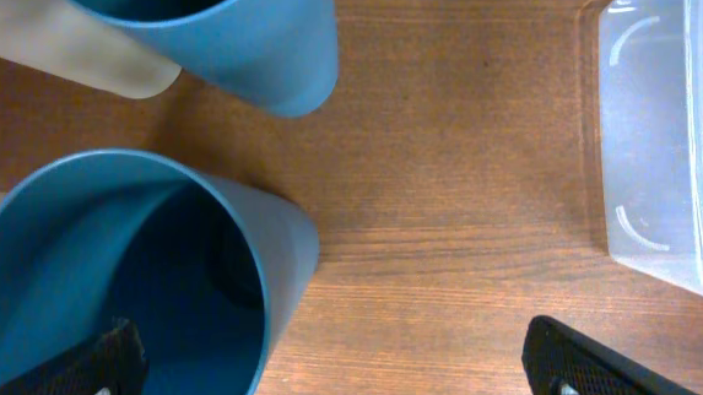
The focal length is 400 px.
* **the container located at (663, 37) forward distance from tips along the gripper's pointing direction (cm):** 12
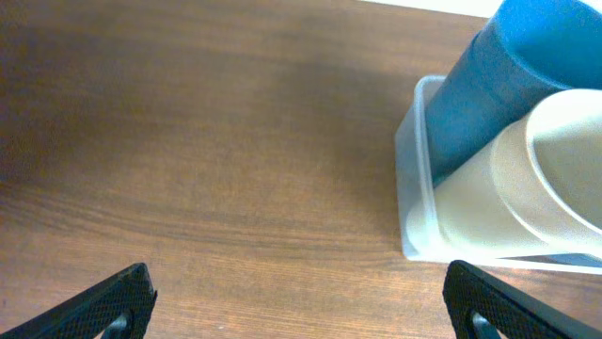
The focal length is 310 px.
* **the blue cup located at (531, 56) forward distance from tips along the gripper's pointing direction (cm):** 20
